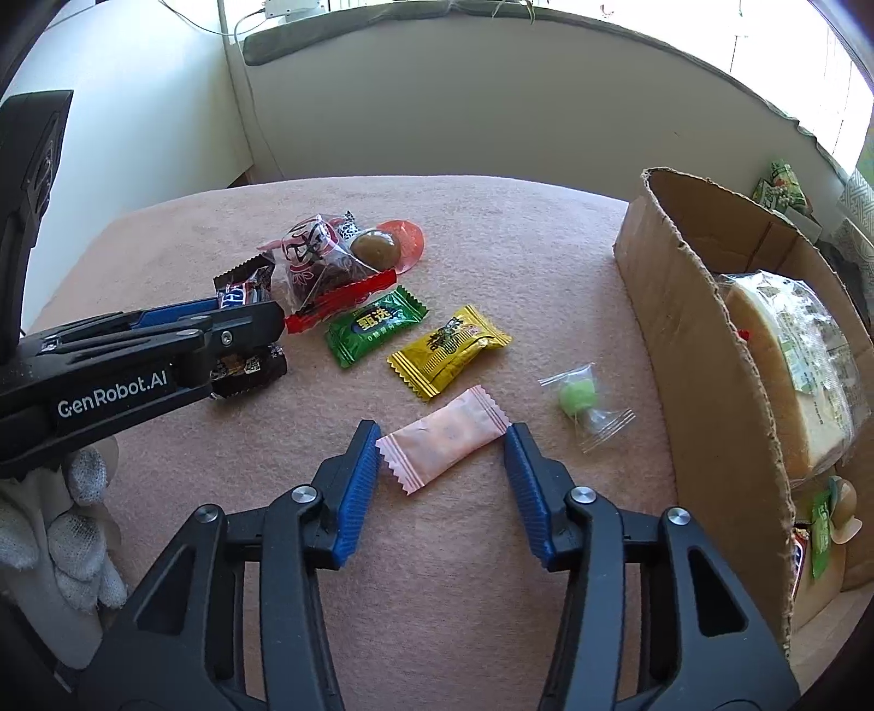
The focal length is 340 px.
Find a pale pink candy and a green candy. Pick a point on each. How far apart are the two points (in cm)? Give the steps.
Pale pink candy: pixel (443, 442), depth ≈ 11.6 cm
Green candy: pixel (376, 326), depth ≈ 14.8 cm
Gap in the image plane ≈ 5.2 cm
Depth gap = 14.8 - 11.6 = 3.2 cm
Distance = √(gap in the image plane² + depth gap²) = √(5.2² + 3.2²) = 6.1 cm
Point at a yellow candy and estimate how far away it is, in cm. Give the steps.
Pixel: (447, 350)
Edges: (404, 382), (488, 321)
Size in pixels = √((488 - 404)² + (382 - 321)²) = 104 px
Actual size ≈ 4.5 cm
Distance = focal length · actual size / size in pixels = 340 · 4.5 / 104 = 14.7 cm
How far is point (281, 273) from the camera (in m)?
0.17
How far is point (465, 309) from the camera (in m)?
0.15
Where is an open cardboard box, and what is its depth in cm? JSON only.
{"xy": [688, 306], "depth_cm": 9.5}
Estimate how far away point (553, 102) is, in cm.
45.7
